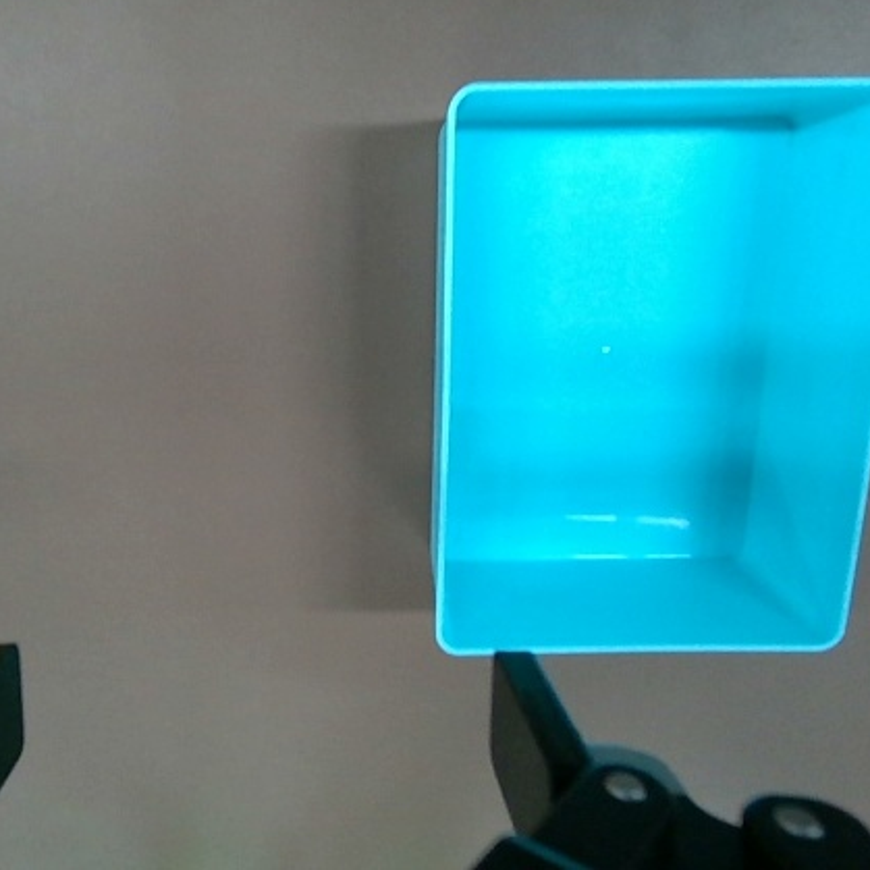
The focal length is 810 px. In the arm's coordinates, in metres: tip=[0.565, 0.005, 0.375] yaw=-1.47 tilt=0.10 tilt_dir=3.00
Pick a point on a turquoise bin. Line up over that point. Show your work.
Turquoise bin: pixel (673, 256)
Going straight down, the gripper lands at: (307, 345)
Gap right in the picture ≈ 0.236 m
Gap up in the picture ≈ 0.057 m
Picture right, in the arm's axes = (cos(yaw), sin(yaw)) = (cos(-1.47), sin(-1.47)) = (0.101, -0.995)
Picture up, in the arm's axes = (-sin(yaw), cos(yaw)) = (0.995, 0.101)
Move = gap right × picture right + gap up × picture up = 0.236 × (0.101, -0.995) + 0.057 × (0.995, 0.101) = (0.081, -0.229) m
Target = tip + move = (0.565, 0.005) + (0.081, -0.229) = (0.646, -0.224) m
Distance to move = √(0.081² + (-0.229)²) = 0.243 m
Lined up already (within 0.02 m)? 0.243 ≥ 0.02, so no
